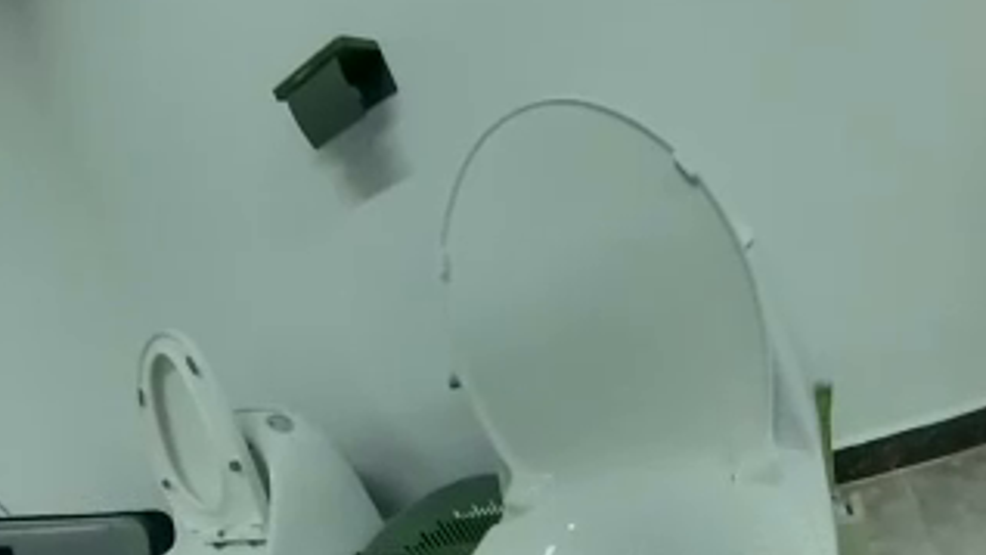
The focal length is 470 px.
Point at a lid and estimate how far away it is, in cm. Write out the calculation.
Location: (599, 286)
Opposite edges: (586, 103), (623, 464)
Size in the image = sqrt((623 - 586)^2 + (464 - 103)^2) = 363 px
True size: about 38.7 cm
Distance from the camera = focal length * true size / size in the image = 470 * 38.7 / 363 = 50.1 cm
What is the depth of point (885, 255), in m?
0.65
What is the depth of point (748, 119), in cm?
62.5
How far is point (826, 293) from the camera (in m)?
0.70
